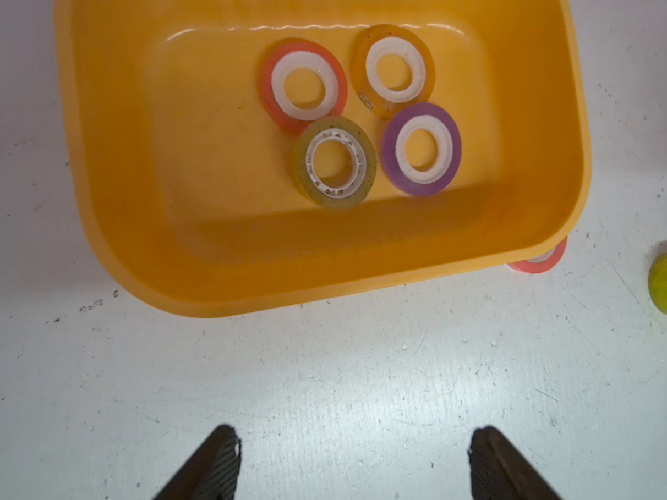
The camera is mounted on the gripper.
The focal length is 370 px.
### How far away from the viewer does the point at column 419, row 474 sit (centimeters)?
24.0cm

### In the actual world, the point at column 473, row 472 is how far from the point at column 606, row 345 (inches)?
9.5in

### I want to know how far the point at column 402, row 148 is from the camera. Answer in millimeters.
229mm

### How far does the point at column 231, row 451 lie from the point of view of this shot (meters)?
0.094m

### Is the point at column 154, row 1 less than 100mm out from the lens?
nope

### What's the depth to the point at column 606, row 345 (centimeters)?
26.7cm

